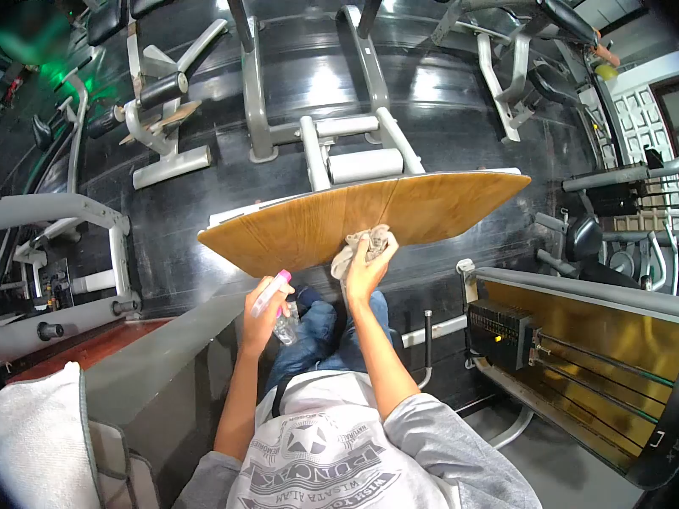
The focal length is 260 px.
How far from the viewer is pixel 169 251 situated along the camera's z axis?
1.167 m

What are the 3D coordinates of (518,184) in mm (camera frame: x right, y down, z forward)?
(329, -132, 385)

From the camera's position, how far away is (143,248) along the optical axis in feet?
3.802

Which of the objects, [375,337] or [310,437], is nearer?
[310,437]

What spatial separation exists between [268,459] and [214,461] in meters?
0.104

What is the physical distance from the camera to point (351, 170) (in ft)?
1.547

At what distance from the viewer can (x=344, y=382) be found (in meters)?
0.452

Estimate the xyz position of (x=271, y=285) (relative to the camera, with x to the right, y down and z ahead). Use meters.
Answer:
(-0.105, 0.048, 0.392)

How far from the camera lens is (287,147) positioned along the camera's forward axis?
1.229 metres

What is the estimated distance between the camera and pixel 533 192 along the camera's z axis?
4.307 feet

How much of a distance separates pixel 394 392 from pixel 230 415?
0.270 metres

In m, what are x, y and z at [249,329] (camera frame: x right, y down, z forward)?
(-0.139, 0.115, 0.374)

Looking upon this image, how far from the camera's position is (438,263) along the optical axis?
52.16 inches

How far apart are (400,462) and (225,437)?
0.273 m

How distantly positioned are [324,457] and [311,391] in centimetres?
18.2

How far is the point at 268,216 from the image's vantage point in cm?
33.4

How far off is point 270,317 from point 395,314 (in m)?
1.137

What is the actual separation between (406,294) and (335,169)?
102.8cm

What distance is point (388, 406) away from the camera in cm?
36.7
